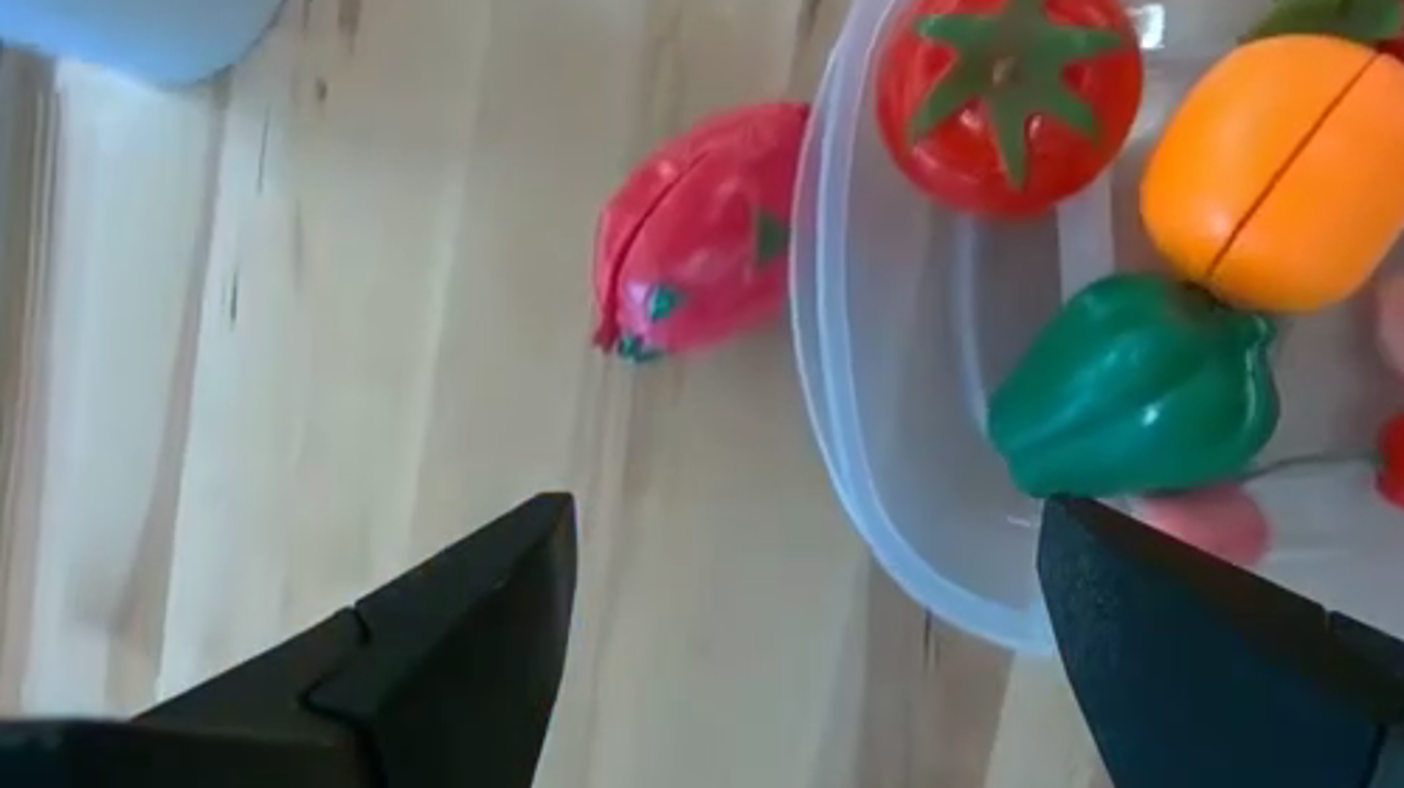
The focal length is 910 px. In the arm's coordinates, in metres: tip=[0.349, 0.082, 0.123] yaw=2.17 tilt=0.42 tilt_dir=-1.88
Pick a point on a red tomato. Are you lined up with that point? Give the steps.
Red tomato: pixel (1011, 77)
Where the gripper would land: (909, 461)
Offset right in the image ~ 0.023 m
Offset up in the image ~ 0.079 m
Image right, in the arm's axes = (cos(yaw), sin(yaw)) = (cos(2.17), sin(2.17)) = (-0.564, 0.826)
Image up, in the arm's axes = (-sin(yaw), cos(yaw)) = (-0.826, -0.564)
Move = offset right * image right + offset up * image up = 0.023 * (-0.564, 0.826) + 0.079 * (-0.826, -0.564) = (-0.078, -0.026) m
Goal = tip + move = (0.349, 0.082) + (-0.078, -0.026) = (0.271, 0.056) m
Length of the move = sqrt((-0.078)**2 + (-0.026)**2) = 0.082 m
Lined up (within 0.02 m)? 0.082 >= 0.02, so no
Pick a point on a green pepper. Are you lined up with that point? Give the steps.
Green pepper: pixel (1132, 389)
Where the gripper would land: (909, 461)
Offset right in the image ~ 0.045 m
Offset up in the image ~ 0.016 m
Image right, in the arm's axes = (cos(yaw), sin(yaw)) = (cos(2.17), sin(2.17)) = (-0.564, 0.826)
Image up, in the arm's axes = (-sin(yaw), cos(yaw)) = (-0.826, -0.564)
Move = offset right * image right + offset up * image up = 0.045 * (-0.564, 0.826) + 0.016 * (-0.826, -0.564) = (-0.039, 0.028) m
Goal = tip + move = (0.349, 0.082) + (-0.039, 0.028) = (0.310, 0.110) m
Length of the move = sqrt((-0.039)**2 + 0.028**2) = 0.048 m
Lined up (within 0.02 m)? 0.048 >= 0.02, so no
